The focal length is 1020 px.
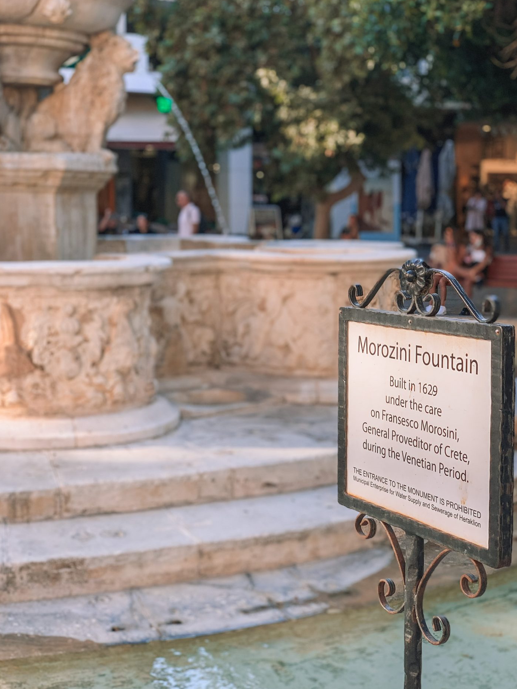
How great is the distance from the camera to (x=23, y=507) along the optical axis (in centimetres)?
483

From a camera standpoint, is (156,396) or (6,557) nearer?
(6,557)

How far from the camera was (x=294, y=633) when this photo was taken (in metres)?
4.10

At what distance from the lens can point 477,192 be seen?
2513 cm

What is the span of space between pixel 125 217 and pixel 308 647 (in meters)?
20.0

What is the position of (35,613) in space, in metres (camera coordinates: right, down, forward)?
(-0.92, 1.11, 4.22)

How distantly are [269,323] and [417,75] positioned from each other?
1119cm

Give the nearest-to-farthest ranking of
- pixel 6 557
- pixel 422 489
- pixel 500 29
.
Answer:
pixel 422 489 < pixel 6 557 < pixel 500 29

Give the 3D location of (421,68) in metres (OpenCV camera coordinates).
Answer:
(3.81, -6.44, 23.78)

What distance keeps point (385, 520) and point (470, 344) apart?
0.58 metres

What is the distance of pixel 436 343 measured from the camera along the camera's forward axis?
243cm

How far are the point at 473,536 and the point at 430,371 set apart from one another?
1.31 feet

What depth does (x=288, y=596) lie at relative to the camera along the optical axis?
4.46 metres

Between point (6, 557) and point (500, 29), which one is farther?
point (500, 29)

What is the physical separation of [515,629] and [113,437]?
2561 mm

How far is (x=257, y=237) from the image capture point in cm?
1703

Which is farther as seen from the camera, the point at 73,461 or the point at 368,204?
the point at 368,204

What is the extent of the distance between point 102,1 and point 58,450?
10.1ft

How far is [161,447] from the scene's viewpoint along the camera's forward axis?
5.73 metres

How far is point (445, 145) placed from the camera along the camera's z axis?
90.3 ft

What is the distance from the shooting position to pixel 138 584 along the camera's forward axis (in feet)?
14.8

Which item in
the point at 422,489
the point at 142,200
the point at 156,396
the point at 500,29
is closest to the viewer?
the point at 422,489

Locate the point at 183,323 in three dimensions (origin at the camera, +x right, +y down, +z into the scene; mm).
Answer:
(-546, -149, 7380)
